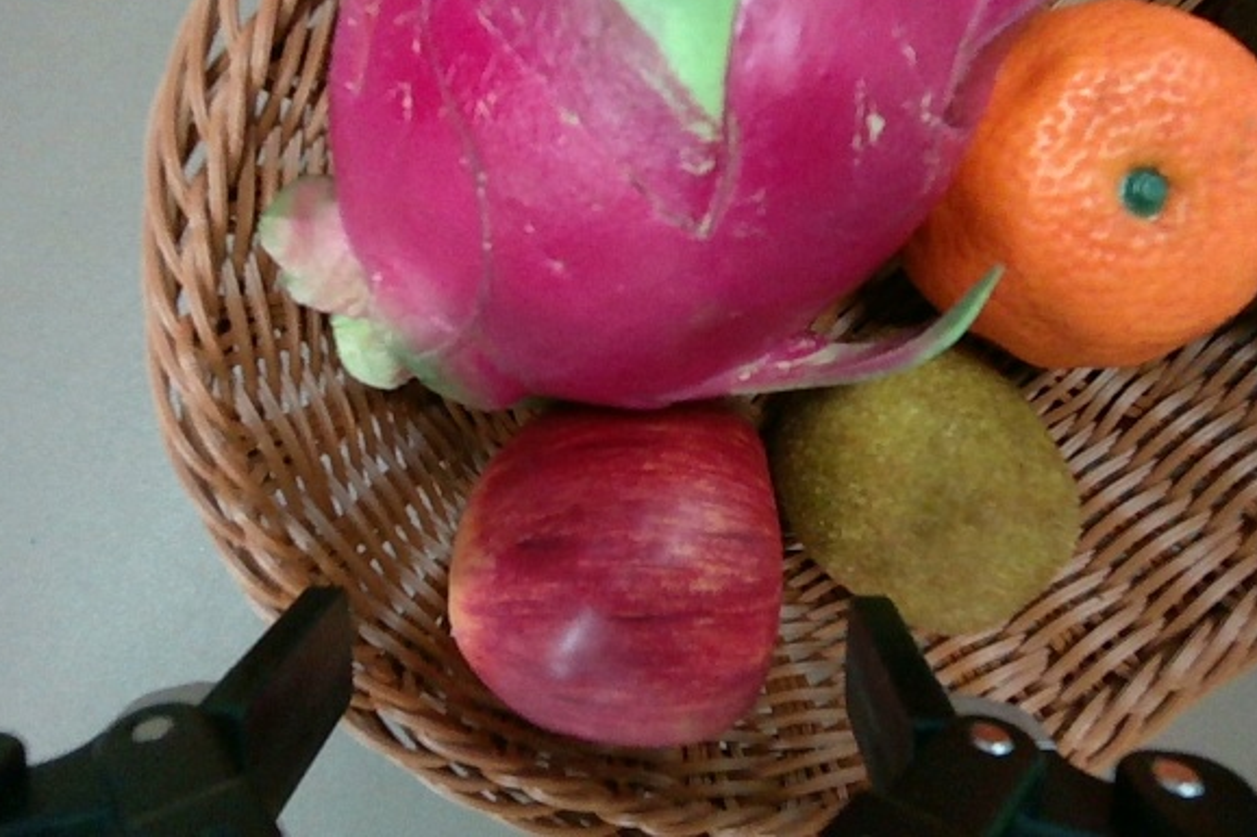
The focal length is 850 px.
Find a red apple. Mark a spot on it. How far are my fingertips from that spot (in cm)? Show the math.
Where the fingertips would meet: pixel (600, 643), depth ≈ 16.4 cm
Red apple: pixel (614, 585), depth ≈ 14.7 cm
Ahead = object depth − fingertip depth = 14.7 − 16.4 = -1.7 cm
Right of the fingertips ≈ 0.4 cm
Down from the fingertips ≈ -1.7 cm
Straight-line distance = √(ahead² + right² + down²) = √((-1.7)² + 0.4² + (-1.7)²) = 2.4 cm
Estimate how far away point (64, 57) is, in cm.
21.3
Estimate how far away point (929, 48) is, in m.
0.11
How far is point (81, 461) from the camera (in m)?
0.23
